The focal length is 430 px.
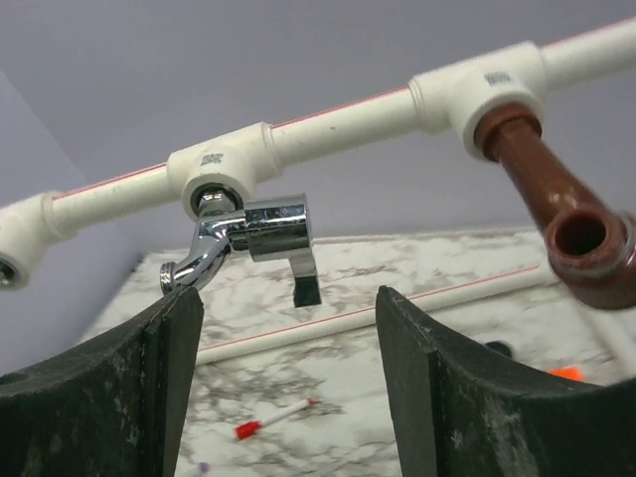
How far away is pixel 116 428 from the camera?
8.1 cm

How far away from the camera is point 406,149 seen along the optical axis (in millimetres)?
657

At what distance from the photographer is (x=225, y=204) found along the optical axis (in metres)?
0.22

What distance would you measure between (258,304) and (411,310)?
630mm

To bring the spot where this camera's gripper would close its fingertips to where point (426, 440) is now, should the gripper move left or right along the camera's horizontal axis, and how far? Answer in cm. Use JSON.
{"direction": "right", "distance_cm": 3.3}

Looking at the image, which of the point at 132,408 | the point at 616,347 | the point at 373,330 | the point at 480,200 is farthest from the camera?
the point at 480,200

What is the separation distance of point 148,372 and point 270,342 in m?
0.55

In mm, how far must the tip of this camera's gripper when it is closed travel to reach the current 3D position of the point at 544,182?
103

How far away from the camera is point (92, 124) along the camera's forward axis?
30.92 inches

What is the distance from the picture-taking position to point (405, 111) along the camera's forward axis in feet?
0.75

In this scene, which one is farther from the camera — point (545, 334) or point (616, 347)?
point (545, 334)

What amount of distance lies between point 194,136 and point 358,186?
0.30 meters

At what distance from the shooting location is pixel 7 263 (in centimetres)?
24.8

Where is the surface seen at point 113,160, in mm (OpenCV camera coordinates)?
(-404, -154, 836)

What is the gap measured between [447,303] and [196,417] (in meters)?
0.38

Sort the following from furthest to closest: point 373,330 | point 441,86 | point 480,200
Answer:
point 480,200
point 373,330
point 441,86

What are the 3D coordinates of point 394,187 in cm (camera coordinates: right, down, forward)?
(12.3, -8.4, 71.1)

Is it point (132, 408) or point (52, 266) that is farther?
point (52, 266)

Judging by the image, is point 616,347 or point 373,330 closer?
point 616,347

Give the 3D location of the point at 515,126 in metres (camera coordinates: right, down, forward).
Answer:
(0.085, -0.048, 0.189)

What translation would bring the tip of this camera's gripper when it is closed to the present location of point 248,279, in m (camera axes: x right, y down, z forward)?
(-0.117, 0.056, 0.641)

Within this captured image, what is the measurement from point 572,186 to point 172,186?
0.20m

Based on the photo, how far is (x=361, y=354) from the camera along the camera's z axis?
1.925 ft

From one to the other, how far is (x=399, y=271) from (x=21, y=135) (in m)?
0.73

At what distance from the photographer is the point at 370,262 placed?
28.64 inches

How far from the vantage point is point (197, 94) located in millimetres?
685

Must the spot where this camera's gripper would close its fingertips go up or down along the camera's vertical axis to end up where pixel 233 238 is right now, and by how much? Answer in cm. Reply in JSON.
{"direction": "up", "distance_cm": 1.9}
